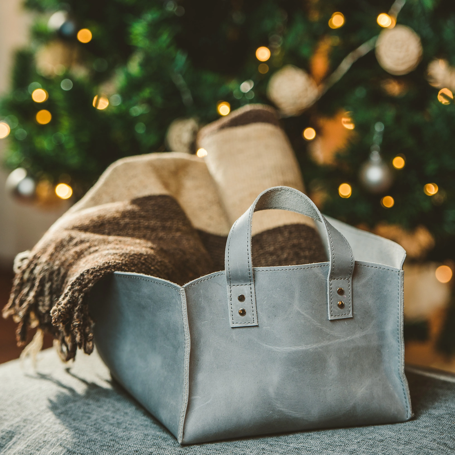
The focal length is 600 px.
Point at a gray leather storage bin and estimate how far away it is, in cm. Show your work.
Pixel: (265, 341)
Edges: (99, 352), (402, 323)
Apparent size = sqrt((402 - 99)**2 + (352 - 323)**2) = 304 px
Physical size ~ 31.2 cm
Depth = focal length * physical size / apparent size = 600 * 31.2 / 304 = 61.6 cm
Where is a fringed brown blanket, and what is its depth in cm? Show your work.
Pixel: (162, 225)
Edges: (3, 311), (294, 157)
Apparent size = sqrt((294 - 3)**2 + (311 - 157)**2) = 329 px
Physical size ~ 41.4 cm
Depth = focal length * physical size / apparent size = 600 * 41.4 / 329 = 75.5 cm
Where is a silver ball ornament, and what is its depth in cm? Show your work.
Pixel: (375, 173)
Edges: (372, 146), (378, 192)
Apparent size = sqrt((378 - 372)**2 + (192 - 146)**2) = 46 px
Physical size ~ 7.6 cm
Depth = focal length * physical size / apparent size = 600 * 7.6 / 46 = 99.1 cm
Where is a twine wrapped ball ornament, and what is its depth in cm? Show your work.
Pixel: (292, 90)
Edges: (273, 74), (310, 105)
Apparent size = sqrt((310 - 273)**2 + (105 - 74)**2) = 48 px
Physical size ~ 8.1 cm
Depth = focal length * physical size / apparent size = 600 * 8.1 / 48 = 101.2 cm
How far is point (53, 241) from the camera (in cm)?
71.2
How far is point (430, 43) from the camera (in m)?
0.998
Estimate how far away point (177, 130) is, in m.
1.032
